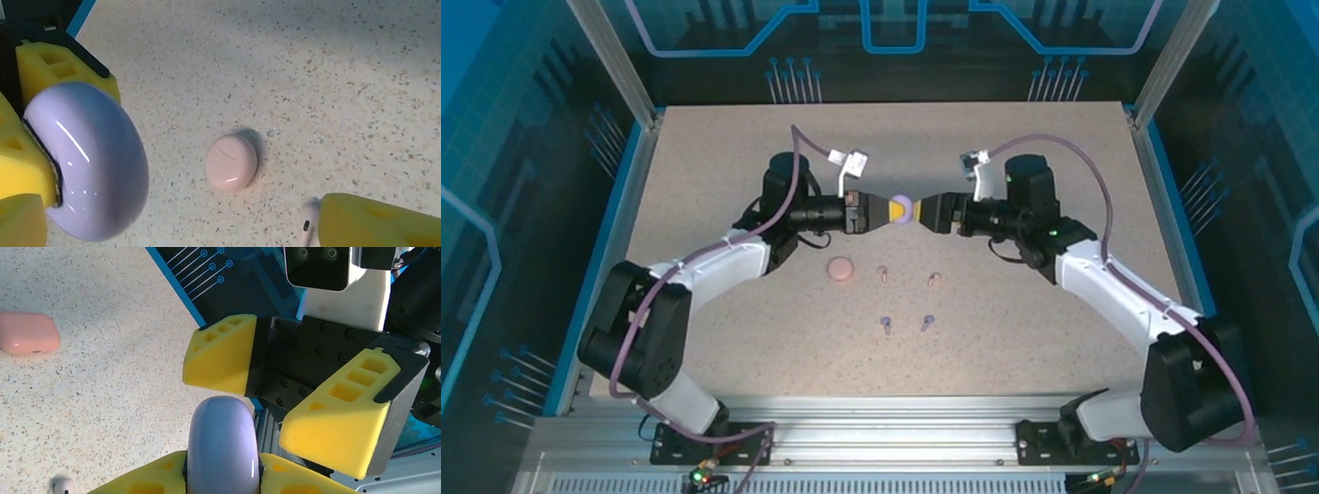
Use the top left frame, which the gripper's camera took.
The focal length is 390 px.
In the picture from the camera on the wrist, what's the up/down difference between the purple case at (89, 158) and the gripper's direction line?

0.4 centimeters up

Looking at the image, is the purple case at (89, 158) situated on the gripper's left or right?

left

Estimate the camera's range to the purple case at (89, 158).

about 10.4 centimeters

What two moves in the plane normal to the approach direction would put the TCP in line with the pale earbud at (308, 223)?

9.1 centimeters to the right and 14.4 centimeters down

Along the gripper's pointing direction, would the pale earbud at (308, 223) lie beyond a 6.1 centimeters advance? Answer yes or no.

yes

